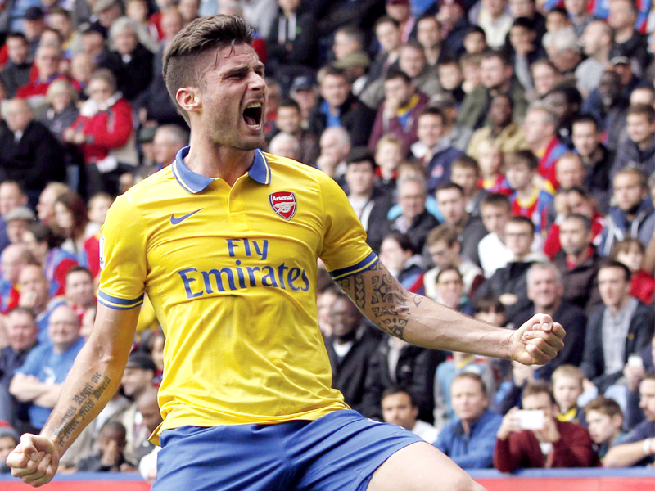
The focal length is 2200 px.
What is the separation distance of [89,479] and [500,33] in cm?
1078

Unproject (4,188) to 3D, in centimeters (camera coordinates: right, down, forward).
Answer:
(-321, -57, 2189)

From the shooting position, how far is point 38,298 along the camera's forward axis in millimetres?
19031

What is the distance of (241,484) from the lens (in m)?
7.12

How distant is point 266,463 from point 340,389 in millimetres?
8511

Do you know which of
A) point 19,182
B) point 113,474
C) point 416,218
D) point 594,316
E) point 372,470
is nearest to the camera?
point 372,470

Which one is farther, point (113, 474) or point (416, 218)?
point (416, 218)

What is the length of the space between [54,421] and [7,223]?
13.9 m

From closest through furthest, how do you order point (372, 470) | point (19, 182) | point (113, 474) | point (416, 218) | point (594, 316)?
1. point (372, 470)
2. point (113, 474)
3. point (594, 316)
4. point (416, 218)
5. point (19, 182)

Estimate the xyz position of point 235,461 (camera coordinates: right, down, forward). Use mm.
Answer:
(-299, 700, 7141)

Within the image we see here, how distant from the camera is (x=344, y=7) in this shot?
25.1 meters

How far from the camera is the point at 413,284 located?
17.0 m

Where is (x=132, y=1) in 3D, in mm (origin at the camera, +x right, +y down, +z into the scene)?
(-2311, -2892, 26031)

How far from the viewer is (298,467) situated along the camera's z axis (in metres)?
7.23

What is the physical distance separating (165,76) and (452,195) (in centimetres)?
1005

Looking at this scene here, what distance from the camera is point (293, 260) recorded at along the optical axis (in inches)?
299

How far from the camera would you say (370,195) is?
19500 millimetres

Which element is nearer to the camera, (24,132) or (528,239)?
(528,239)

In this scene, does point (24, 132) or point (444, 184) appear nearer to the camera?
point (444, 184)

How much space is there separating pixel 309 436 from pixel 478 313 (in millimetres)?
8367

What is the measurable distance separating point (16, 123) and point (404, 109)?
4467mm

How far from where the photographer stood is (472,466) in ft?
43.6

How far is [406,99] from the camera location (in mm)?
21516
